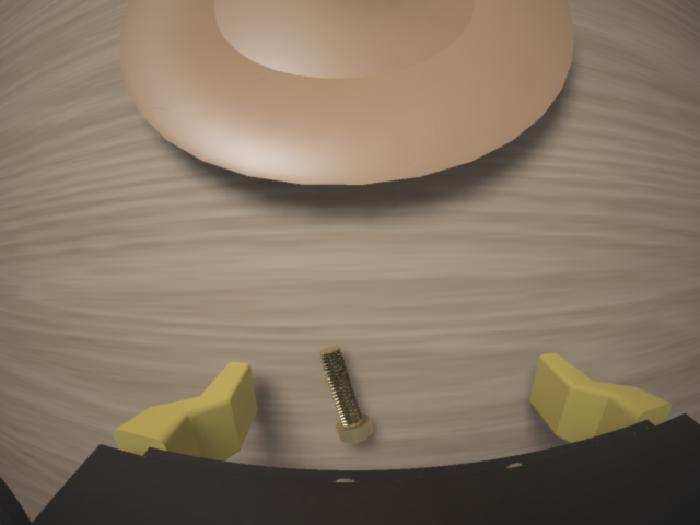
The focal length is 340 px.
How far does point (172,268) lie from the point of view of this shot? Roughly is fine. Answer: 12 centimeters
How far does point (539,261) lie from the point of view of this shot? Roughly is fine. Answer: 12 centimeters
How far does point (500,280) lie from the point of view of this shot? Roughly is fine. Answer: 12 centimeters
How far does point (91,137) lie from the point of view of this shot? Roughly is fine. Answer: 12 centimeters
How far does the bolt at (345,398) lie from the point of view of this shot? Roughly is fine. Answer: 11 centimeters
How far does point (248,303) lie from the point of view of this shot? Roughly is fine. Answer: 12 centimeters
